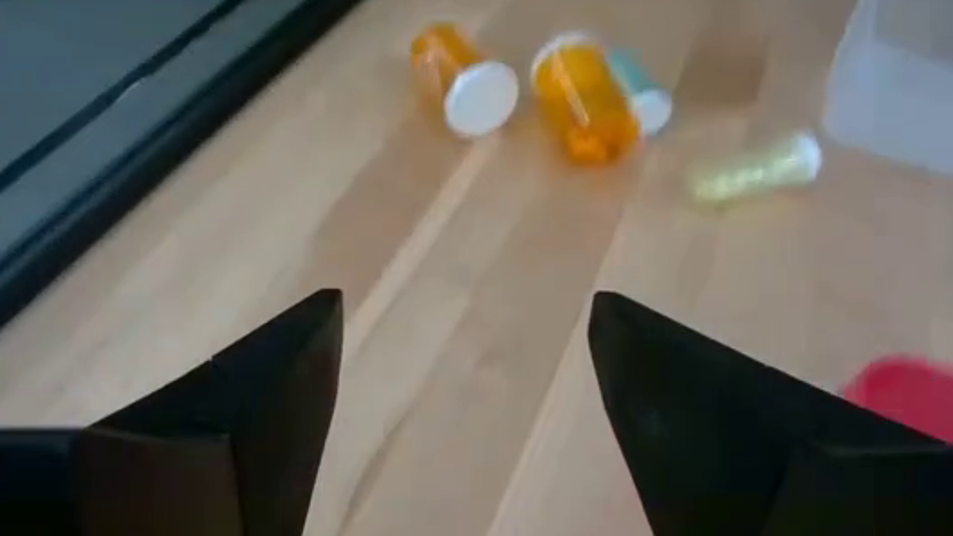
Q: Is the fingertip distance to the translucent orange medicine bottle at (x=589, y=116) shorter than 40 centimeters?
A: yes
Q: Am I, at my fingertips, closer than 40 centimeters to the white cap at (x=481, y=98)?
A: yes
